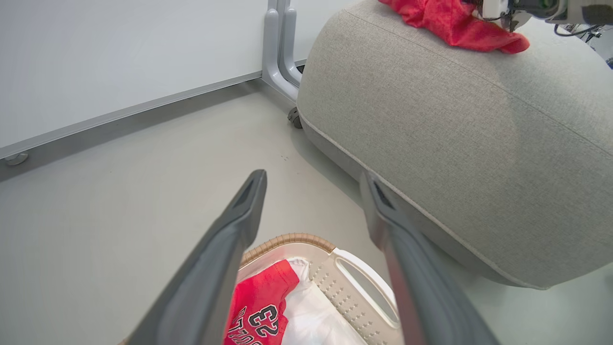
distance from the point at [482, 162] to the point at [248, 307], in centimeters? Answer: They're about 34.2 cm apart.
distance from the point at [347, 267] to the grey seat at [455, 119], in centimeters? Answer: They're about 25.5 cm apart.
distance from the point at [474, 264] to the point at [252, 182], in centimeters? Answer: They're about 46.9 cm apart.
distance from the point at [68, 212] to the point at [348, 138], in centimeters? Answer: They're about 51.0 cm apart.
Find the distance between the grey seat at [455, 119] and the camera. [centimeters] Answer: About 31.0 cm.
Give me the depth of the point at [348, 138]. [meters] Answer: It's roughly 0.438 m from the lens.
